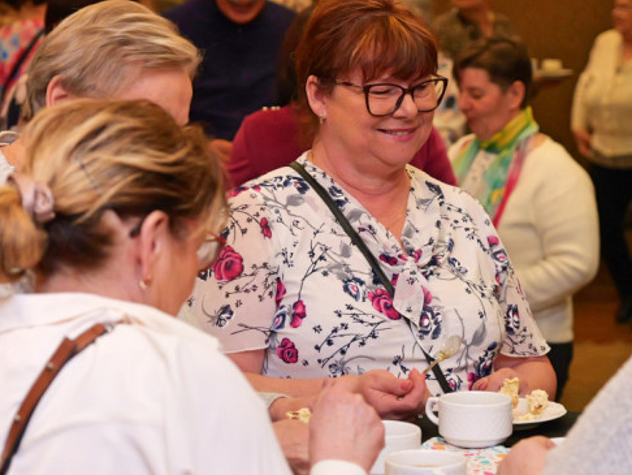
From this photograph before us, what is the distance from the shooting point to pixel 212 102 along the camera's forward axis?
13.9 ft

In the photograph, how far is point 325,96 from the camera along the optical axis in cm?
245

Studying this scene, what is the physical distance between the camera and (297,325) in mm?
2308

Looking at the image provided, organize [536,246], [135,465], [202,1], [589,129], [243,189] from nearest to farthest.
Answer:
[135,465] < [243,189] < [536,246] < [202,1] < [589,129]

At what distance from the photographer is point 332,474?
1.58 metres

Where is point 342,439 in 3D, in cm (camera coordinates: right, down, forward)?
(3, 25, 163)

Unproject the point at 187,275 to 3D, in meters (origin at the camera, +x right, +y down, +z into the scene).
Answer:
(-0.14, 0.04, 1.49)

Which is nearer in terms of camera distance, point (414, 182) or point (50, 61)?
point (50, 61)

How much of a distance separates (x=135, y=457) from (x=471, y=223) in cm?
132

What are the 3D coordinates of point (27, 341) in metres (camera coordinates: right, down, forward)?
(-0.29, 0.11, 1.37)

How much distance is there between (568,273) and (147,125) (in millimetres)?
2385

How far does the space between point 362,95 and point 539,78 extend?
4.43m

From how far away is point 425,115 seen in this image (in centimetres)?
242

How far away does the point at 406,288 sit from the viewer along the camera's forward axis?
2.34m

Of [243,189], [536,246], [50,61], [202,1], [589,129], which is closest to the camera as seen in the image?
[50,61]

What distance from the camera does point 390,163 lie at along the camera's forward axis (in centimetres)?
241

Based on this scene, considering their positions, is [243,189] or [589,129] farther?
[589,129]

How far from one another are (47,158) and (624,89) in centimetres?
578

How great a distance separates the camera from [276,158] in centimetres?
313

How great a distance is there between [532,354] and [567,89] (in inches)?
231

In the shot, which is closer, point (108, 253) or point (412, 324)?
point (108, 253)

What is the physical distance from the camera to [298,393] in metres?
2.24

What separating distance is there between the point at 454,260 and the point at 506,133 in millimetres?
1503
